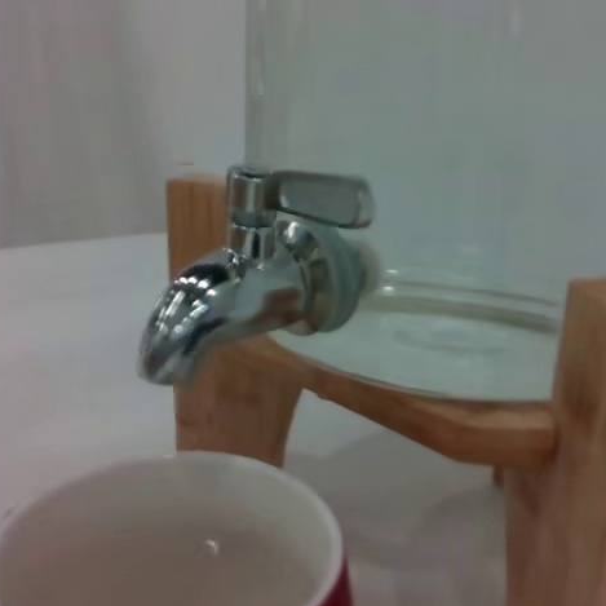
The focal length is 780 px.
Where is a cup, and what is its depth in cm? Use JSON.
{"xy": [159, 557], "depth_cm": 21.4}
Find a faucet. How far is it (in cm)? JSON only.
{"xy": [262, 277], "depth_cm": 20.8}
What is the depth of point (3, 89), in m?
1.020
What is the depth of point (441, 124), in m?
0.223
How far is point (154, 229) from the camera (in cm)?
79.9
